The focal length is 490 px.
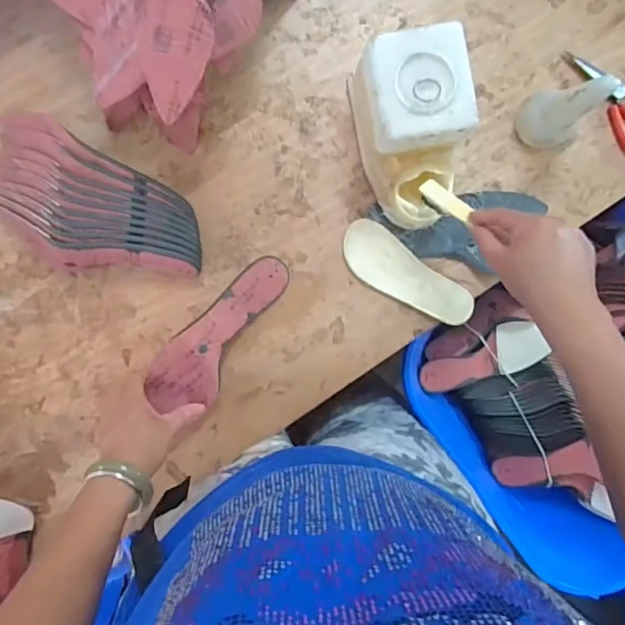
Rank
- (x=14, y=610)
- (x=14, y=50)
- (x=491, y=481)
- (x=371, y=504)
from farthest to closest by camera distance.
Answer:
1. (x=491, y=481)
2. (x=14, y=50)
3. (x=14, y=610)
4. (x=371, y=504)

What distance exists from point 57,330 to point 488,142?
0.598m

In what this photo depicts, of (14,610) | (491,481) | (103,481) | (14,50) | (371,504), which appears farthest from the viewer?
(491,481)

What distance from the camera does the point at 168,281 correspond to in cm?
60.9

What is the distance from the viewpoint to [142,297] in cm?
61.1

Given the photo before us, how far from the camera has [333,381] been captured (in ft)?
2.090

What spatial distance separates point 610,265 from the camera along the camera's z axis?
2.519ft

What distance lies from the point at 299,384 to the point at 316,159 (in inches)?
11.34

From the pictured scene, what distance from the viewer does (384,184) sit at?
0.578 metres

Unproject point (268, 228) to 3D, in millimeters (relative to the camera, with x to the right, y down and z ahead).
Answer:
(-56, -107, 612)

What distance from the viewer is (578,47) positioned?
2.009ft

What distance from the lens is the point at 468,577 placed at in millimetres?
249

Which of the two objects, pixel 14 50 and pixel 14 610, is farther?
pixel 14 50

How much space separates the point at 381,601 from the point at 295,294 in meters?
0.424

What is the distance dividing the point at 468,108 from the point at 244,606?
47.1 centimetres

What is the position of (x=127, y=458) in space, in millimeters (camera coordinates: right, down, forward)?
(-188, 146, 505)

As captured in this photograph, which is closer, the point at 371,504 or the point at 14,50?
the point at 371,504

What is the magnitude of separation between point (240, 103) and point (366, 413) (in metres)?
0.464

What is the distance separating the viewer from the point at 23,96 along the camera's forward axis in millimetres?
581

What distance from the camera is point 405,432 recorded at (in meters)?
0.642

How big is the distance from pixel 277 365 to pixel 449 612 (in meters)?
0.422

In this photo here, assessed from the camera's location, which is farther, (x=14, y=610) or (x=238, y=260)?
(x=238, y=260)

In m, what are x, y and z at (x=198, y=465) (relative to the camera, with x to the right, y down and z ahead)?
(-0.145, 0.192, 0.636)
